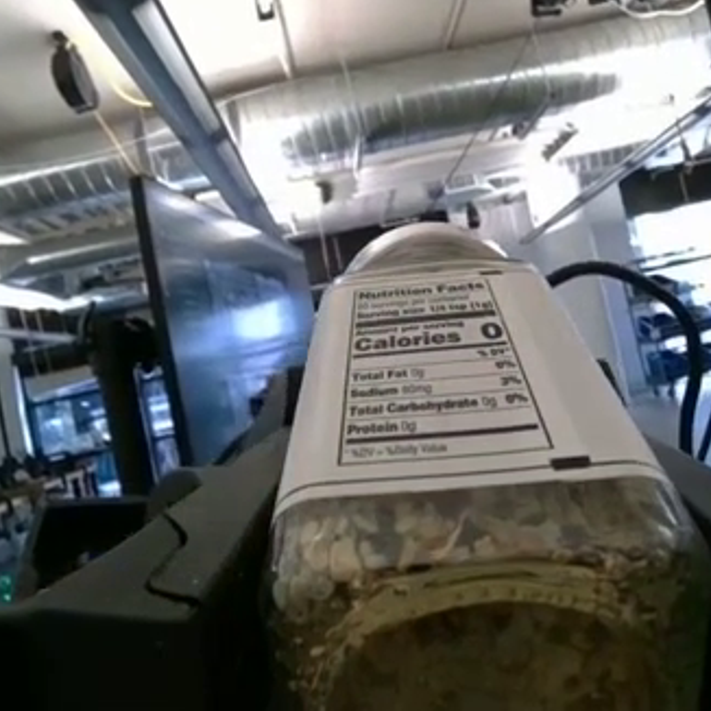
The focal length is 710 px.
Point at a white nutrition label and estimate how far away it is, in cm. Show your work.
Location: (437, 393)
Edge pixels: (348, 375), (519, 362)
Apparent span = sqrt((519 - 348)^2 + (375 - 362)^2) = 171 px
Physical span ≈ 2.3 cm
Depth = focal length * physical span / apparent span = 710 * 2.3 / 171 = 9.5 cm
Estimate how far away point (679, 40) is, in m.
3.773
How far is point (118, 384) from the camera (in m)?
0.940
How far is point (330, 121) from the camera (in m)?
3.775
